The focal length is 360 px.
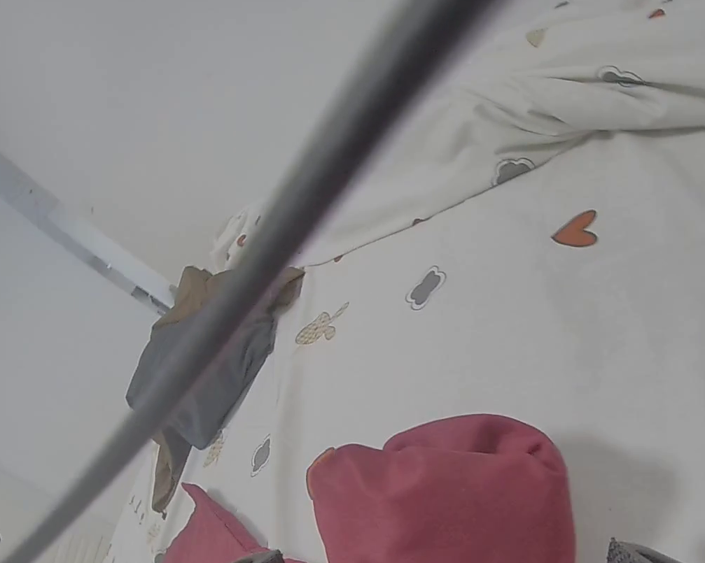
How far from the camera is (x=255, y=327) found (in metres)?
0.594

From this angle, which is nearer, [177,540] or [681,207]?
[681,207]

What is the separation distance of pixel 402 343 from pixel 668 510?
0.228 meters

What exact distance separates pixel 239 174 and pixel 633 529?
1.425 m

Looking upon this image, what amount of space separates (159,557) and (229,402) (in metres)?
0.256

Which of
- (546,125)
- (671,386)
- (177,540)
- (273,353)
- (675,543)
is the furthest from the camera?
(273,353)

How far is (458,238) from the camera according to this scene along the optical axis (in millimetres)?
345

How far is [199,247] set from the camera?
1.775 metres

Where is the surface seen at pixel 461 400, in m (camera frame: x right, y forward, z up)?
(0.064, 0.201, -0.070)

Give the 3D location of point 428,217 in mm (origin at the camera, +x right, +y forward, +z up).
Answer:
(88, 438, 79)

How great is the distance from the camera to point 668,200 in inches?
6.91

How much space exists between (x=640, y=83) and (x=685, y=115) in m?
0.043

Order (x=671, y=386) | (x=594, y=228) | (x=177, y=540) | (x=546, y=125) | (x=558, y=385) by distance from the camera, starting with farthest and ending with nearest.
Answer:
(x=177, y=540) > (x=546, y=125) > (x=594, y=228) > (x=558, y=385) > (x=671, y=386)

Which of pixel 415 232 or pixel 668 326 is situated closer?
pixel 668 326

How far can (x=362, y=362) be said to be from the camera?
1.065 ft

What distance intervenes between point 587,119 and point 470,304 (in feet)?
0.632

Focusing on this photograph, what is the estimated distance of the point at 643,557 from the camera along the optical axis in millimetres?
48

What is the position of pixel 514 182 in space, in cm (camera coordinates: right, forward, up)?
(15.4, 34.0, 10.4)

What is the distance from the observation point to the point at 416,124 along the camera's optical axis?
0.430 meters

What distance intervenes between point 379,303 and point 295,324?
20.6 centimetres

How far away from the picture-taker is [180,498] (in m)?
0.492

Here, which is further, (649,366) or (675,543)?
(649,366)

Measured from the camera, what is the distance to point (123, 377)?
9.423 ft
